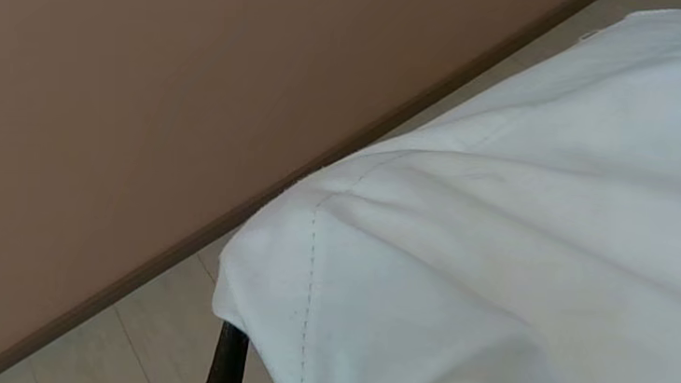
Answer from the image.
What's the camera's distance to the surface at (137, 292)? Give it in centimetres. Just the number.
113.3

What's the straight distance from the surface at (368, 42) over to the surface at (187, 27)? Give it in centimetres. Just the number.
34.5

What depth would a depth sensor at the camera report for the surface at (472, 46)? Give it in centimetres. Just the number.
125.3

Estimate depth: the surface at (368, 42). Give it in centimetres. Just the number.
108.4

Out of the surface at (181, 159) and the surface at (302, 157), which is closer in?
surface at (181, 159)

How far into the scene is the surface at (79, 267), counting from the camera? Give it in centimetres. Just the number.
100.9

